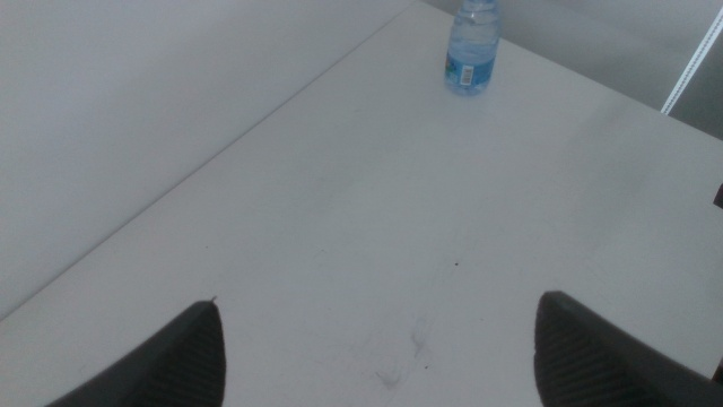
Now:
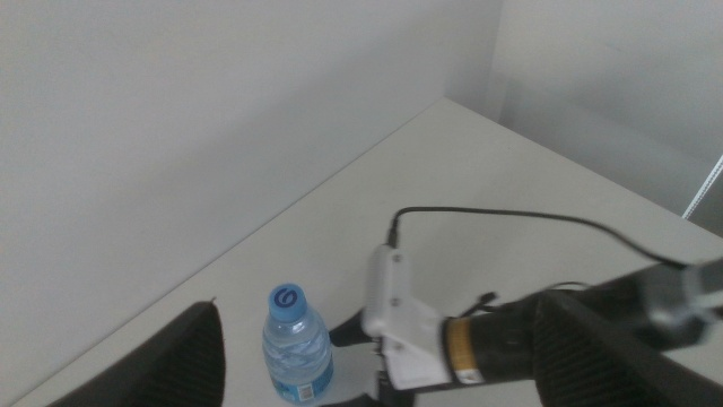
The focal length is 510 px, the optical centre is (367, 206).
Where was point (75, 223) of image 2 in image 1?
[42, 134]
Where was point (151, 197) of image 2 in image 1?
[118, 107]
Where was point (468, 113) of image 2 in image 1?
[443, 16]
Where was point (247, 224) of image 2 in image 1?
[222, 137]
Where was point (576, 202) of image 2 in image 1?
[550, 100]
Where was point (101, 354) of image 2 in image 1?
[87, 266]
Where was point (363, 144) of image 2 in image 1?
[335, 52]
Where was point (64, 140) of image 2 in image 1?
[19, 46]
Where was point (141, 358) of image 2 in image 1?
on the gripper
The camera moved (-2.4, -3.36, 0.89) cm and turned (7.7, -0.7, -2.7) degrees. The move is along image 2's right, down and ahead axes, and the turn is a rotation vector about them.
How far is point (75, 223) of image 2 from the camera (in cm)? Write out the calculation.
Match in image 1: (42, 134)
Lens distortion: small
Corrected for the turn = (42, 134) rotated by (-7.7, 0.7, 2.7) degrees = (56, 189)
Disparity in y = 189 - 223 = -34 px
Pixels from centre = 189 - 206 = -17 px
Depth = (focal length · move down - pixels from centre · move ahead) / disparity = (510 · (-3.36) - (-17) · 0.89) / (-34) = (-1713.6 - (-15.13)) / (-34) = -1698.47 / (-34) = 50.0 cm
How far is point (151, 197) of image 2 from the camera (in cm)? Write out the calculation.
Match in image 1: (118, 107)
Lens distortion: small
Corrected for the turn = (118, 107) rotated by (-7.7, 0.7, 2.7) degrees = (133, 166)
Disparity in y = 166 - 197 = -31 px
Pixels from centre = 166 - 206 = -40 px
Depth = (focal length · move down - pixels from centre · move ahead) / disparity = (510 · (-3.36) - (-40) · 0.89) / (-31) = (-1713.6 - (-35.6)) / (-31) = -1678 / (-31) = 54.1 cm
